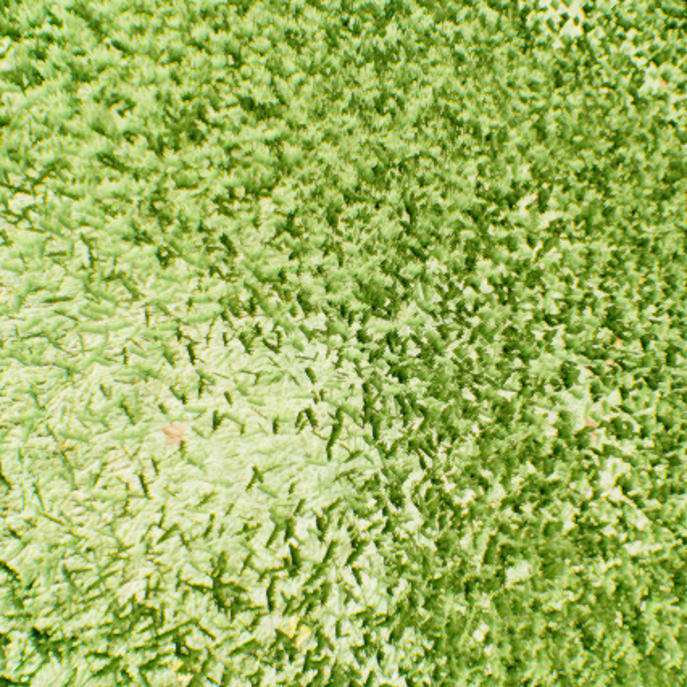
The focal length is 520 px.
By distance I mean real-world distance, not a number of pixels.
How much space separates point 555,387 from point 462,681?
1.64m

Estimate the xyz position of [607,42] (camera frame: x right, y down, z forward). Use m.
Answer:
(2.49, -2.83, 4.70)

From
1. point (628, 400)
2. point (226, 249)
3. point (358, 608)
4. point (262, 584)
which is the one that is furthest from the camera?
point (628, 400)

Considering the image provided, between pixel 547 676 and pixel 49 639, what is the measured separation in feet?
6.95

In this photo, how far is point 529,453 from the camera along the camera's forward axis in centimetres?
275

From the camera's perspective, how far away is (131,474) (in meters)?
2.08

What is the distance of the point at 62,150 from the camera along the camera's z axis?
2.38 m

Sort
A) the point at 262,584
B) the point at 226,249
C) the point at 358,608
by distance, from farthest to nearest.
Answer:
the point at 226,249, the point at 358,608, the point at 262,584

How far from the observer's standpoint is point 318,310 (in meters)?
2.58

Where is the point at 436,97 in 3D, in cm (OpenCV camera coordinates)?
(63, -164, 345)

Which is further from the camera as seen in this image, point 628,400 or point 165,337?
point 628,400

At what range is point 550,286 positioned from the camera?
3275 mm

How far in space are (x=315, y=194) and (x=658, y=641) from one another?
10.2ft

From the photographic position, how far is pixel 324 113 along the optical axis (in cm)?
303

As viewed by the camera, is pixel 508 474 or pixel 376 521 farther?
pixel 508 474

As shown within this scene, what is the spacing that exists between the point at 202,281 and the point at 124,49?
1273 millimetres

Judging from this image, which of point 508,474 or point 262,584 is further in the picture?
point 508,474

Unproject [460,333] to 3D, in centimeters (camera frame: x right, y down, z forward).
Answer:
(67, -6, 286)

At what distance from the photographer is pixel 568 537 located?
260 centimetres

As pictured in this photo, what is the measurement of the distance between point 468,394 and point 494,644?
47.7 inches

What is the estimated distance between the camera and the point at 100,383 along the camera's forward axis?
2.16 meters

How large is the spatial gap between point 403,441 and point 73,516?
4.60 ft

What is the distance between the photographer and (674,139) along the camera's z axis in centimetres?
454
